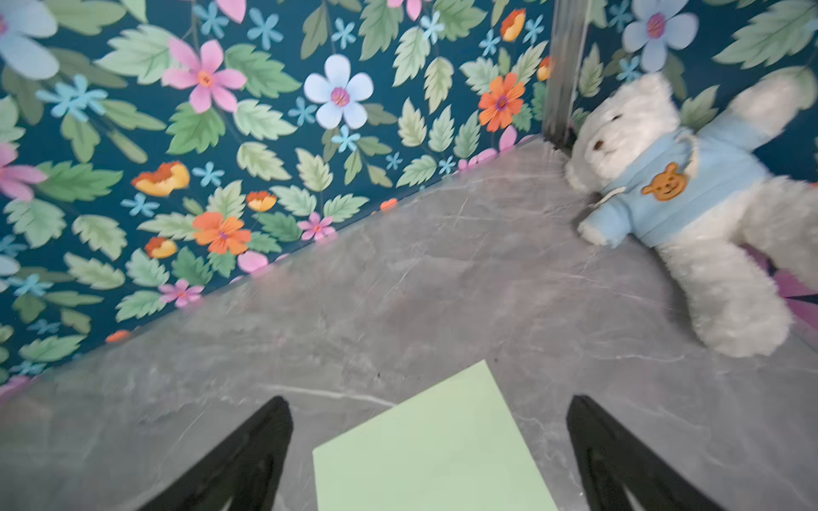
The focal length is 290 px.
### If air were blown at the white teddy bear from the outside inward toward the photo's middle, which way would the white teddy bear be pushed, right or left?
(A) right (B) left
B

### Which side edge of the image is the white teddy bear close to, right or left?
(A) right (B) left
A

